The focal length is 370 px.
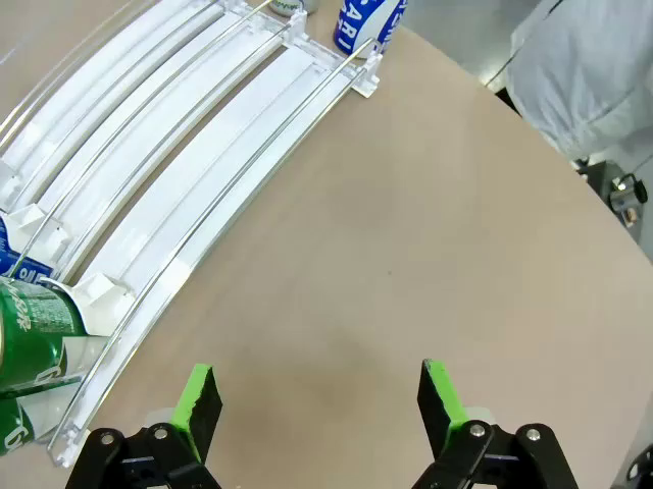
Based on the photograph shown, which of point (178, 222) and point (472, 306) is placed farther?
point (472, 306)

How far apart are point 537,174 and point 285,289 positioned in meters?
0.259

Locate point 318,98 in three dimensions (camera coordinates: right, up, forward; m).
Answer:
(-0.007, 0.125, 0.282)

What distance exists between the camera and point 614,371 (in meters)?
0.291

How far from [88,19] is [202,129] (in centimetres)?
21.5

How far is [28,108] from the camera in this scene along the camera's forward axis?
245 millimetres

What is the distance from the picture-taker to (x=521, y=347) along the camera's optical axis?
0.906 feet

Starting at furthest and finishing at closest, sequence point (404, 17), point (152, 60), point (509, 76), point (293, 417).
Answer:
point (404, 17)
point (509, 76)
point (152, 60)
point (293, 417)

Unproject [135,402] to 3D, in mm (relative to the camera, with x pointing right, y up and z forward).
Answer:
(-134, -104, 220)

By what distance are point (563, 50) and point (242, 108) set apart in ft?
1.876

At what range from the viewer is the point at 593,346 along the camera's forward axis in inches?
11.43

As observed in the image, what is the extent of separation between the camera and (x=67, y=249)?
0.743 ft

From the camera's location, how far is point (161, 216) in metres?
0.243

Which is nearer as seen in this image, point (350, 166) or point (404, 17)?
point (350, 166)

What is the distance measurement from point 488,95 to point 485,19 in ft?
5.970

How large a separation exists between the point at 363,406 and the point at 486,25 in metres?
2.043

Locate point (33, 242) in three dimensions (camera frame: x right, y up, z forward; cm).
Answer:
(-18.7, 0.7, 18.3)

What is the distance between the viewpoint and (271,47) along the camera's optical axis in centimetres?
28.7

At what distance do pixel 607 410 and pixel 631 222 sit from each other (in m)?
0.989

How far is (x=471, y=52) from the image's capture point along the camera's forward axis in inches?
59.18

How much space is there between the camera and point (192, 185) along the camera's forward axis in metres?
0.251

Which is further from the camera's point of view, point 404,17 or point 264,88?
point 404,17

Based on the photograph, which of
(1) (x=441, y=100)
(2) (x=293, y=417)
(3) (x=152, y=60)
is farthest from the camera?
(1) (x=441, y=100)
